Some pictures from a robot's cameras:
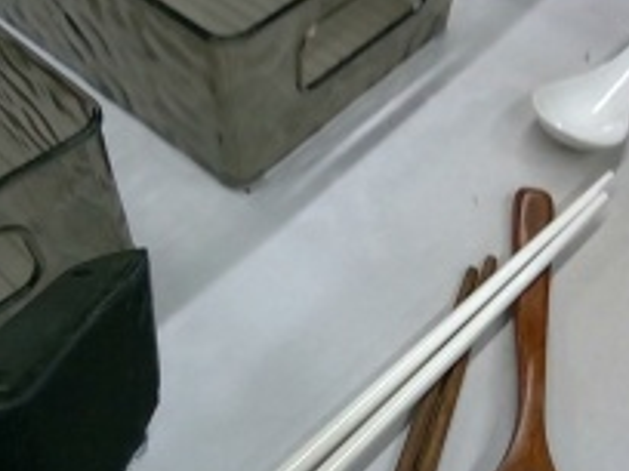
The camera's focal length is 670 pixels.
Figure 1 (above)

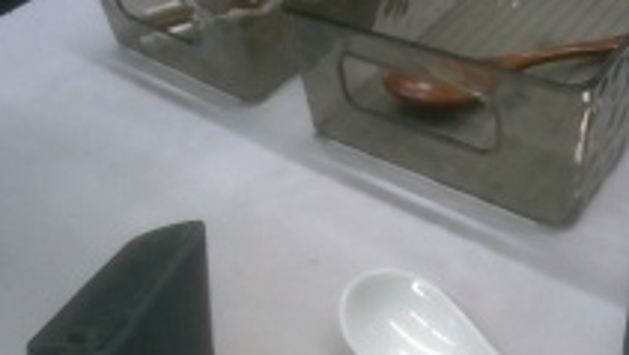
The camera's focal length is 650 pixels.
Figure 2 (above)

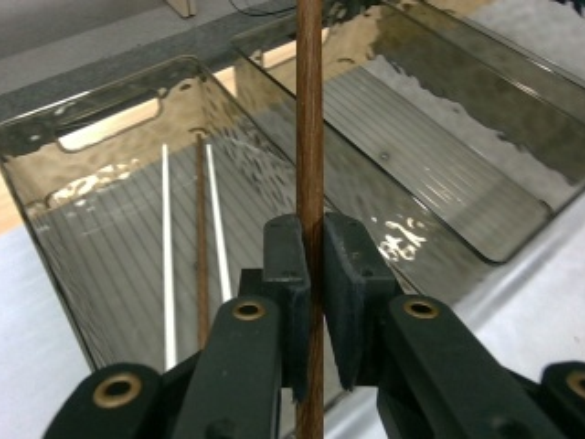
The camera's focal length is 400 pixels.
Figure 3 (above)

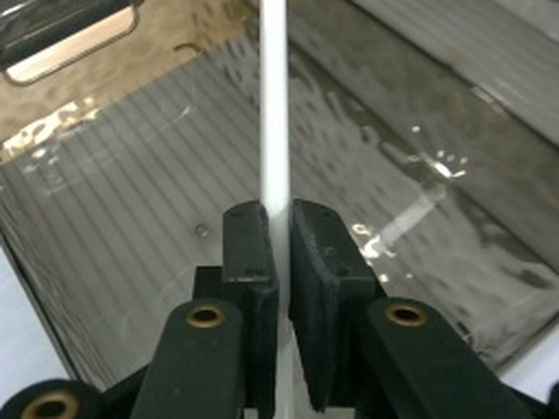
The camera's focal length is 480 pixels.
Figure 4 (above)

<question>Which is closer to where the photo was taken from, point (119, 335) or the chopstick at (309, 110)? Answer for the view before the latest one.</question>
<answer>The chopstick at (309, 110).</answer>
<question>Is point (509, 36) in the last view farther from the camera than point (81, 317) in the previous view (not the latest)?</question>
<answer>Yes.</answer>
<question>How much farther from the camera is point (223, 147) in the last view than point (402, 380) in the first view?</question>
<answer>50 millimeters.</answer>
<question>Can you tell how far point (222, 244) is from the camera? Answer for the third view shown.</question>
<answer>293 millimeters.</answer>
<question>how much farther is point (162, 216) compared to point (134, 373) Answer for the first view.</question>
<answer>178 millimeters.</answer>
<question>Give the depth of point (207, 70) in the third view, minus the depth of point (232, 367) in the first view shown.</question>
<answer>65 millimeters.</answer>
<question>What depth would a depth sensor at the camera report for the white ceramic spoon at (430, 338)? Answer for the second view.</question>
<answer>236 millimeters.</answer>
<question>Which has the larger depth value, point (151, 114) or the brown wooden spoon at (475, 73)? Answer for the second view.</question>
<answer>Point (151, 114).</answer>
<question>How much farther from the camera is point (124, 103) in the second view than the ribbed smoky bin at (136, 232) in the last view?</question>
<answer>169 millimeters.</answer>
